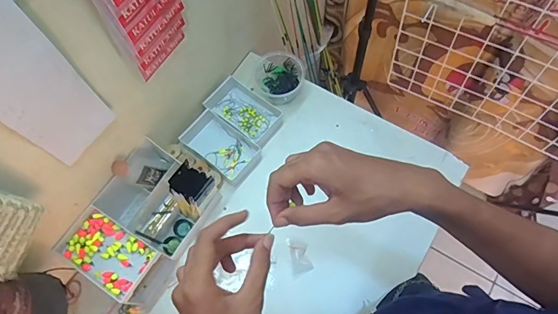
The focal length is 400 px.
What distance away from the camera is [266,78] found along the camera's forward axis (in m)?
0.819

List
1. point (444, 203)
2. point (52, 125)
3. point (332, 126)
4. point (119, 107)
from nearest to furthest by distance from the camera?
point (444, 203)
point (52, 125)
point (119, 107)
point (332, 126)

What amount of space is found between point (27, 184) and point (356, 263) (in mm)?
518

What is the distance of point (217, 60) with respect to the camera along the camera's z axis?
2.573 feet

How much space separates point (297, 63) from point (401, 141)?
25.3cm

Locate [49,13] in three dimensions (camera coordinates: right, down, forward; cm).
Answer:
(-24.4, -15.2, 42.9)

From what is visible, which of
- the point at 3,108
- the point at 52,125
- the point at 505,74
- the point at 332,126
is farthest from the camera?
the point at 505,74

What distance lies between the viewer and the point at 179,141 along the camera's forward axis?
77.2 centimetres

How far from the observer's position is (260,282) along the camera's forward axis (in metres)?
0.358

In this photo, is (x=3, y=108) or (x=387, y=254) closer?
(x=3, y=108)

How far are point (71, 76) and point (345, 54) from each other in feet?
3.004

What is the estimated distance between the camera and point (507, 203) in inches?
52.16

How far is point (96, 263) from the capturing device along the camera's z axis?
62.8 centimetres

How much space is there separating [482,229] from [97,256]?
0.548m

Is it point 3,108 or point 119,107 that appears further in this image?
point 119,107

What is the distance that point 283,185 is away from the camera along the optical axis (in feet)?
1.225

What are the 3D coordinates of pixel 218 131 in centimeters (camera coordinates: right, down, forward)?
(-11.8, -4.9, 79.1)

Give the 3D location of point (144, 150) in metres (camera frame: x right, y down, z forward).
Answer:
(-0.231, -0.012, 0.693)

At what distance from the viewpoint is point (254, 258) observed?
36.8 cm

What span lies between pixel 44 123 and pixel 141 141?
21.7cm

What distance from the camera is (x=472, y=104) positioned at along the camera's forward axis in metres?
1.017

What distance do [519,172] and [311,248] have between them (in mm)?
887
